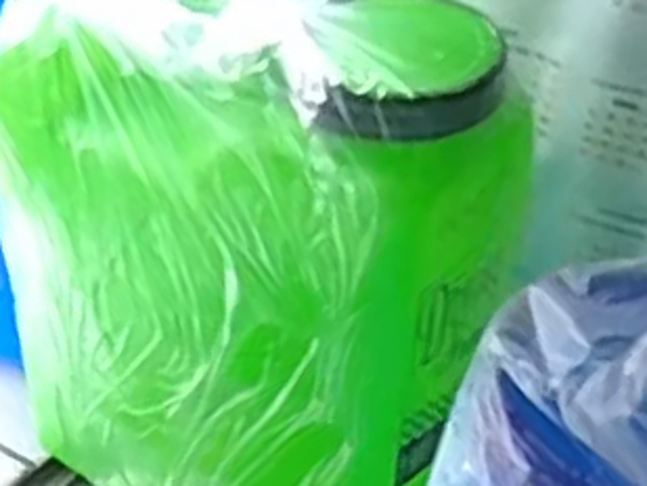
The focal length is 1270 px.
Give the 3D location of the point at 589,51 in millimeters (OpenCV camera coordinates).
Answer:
(172, -123, 856)

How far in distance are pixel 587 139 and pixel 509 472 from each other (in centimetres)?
49.9

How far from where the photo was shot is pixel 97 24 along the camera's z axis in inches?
27.87

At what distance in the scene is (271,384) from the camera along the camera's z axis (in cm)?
72.6

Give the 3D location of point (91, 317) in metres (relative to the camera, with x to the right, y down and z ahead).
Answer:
(-0.146, 0.047, 0.790)

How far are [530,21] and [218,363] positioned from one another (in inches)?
12.59

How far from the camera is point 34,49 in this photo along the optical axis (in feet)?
2.428

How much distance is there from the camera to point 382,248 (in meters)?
0.656

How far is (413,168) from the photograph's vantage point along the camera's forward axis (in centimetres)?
65.1

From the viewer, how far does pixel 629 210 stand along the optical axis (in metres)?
0.899

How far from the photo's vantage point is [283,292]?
688mm

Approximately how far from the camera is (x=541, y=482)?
0.422 metres

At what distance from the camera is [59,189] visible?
2.491 feet

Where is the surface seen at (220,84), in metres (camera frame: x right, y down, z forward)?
(-0.053, -0.080, 0.653)
